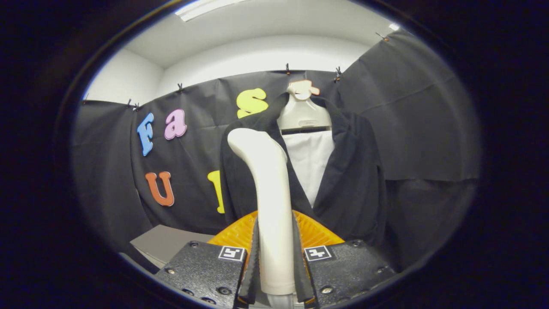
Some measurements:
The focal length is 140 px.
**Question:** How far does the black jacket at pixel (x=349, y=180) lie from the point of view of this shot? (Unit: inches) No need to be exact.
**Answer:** 11 in

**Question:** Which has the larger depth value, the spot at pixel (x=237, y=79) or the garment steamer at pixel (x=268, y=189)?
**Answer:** The spot at pixel (x=237, y=79)

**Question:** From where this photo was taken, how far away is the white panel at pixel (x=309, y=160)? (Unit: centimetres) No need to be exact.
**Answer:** 29 cm

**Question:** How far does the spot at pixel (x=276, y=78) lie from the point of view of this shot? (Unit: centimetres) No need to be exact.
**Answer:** 75 cm

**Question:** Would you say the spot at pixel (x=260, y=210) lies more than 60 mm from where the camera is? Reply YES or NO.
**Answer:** YES

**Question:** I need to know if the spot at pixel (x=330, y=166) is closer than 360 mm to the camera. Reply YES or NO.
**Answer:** YES

